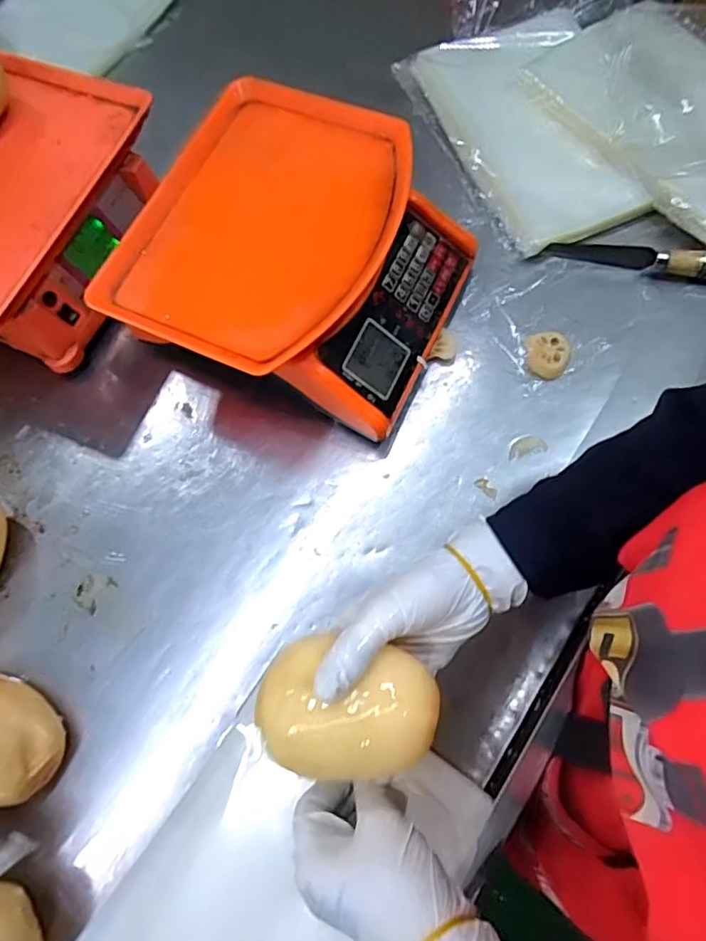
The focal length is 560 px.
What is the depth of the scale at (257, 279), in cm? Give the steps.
Endpoints: (163, 176), (453, 312)
Physical size ≈ 31.4 cm
Apparent size = √((453 - 163)² + (312 - 176)²) = 320 px
Distance from the camera = focal length · physical size / apparent size = 560 · 31.4 / 320 = 55.0 cm
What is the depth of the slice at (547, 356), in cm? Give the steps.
Endpoints: (548, 331), (548, 381)
Physical size ≈ 5.0 cm
Apparent size = 381 - 331 = 50 px
Distance from the camera = focal length · physical size / apparent size = 560 · 5.0 / 50 = 56.0 cm
